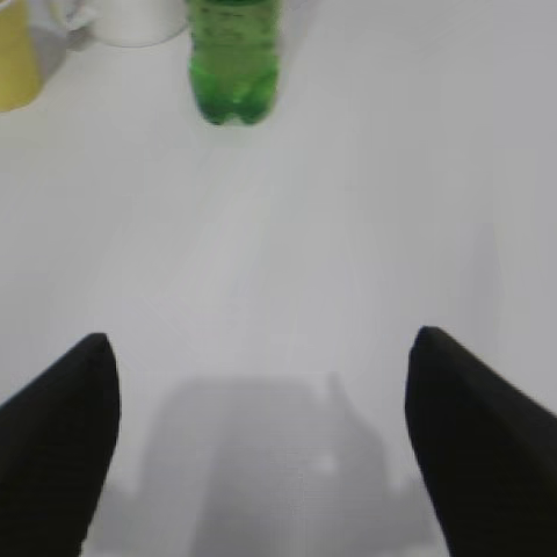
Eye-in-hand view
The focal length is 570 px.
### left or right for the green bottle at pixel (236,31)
left

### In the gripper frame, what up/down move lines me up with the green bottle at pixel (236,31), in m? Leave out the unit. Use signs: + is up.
0.058

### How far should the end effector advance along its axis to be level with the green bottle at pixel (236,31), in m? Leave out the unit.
0.202

